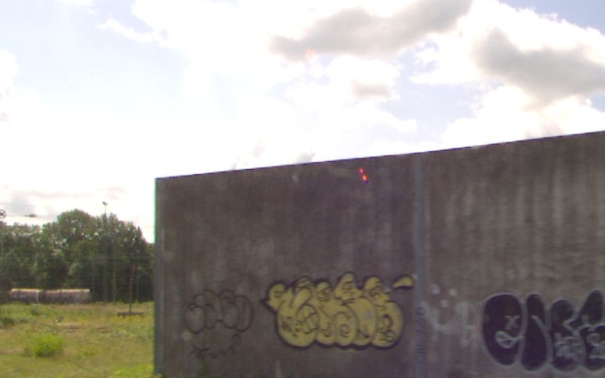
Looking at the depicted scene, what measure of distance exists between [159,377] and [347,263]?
15.8 ft

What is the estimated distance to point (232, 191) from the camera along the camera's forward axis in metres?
14.5

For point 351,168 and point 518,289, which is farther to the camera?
point 351,168

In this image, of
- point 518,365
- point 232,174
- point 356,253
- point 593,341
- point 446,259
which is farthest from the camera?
point 232,174

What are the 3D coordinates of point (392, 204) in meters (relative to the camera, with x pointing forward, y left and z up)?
(12.55, -1.57, -0.24)

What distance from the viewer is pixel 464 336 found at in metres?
11.4

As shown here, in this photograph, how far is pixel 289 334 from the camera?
1342cm

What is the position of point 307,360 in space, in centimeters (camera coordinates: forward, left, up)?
(1312, -9, -300)

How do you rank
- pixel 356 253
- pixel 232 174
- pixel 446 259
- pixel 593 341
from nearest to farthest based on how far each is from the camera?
pixel 593 341
pixel 446 259
pixel 356 253
pixel 232 174

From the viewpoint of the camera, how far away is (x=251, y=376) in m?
13.8

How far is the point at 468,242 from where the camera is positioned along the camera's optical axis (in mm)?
11571

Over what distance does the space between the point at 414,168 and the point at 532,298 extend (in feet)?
9.89

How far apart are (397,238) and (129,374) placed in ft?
23.2

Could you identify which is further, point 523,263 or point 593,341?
point 523,263

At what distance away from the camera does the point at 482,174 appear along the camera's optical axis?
1155cm

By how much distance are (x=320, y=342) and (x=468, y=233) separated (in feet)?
11.1

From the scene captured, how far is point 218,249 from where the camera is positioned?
1461 centimetres

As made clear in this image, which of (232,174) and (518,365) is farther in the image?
(232,174)

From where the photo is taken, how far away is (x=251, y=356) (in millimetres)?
13849

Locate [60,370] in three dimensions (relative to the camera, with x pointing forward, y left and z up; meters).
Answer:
(16.94, 5.40, -3.98)

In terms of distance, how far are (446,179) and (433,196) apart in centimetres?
37

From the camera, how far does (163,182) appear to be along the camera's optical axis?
616 inches

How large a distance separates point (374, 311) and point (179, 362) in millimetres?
4632
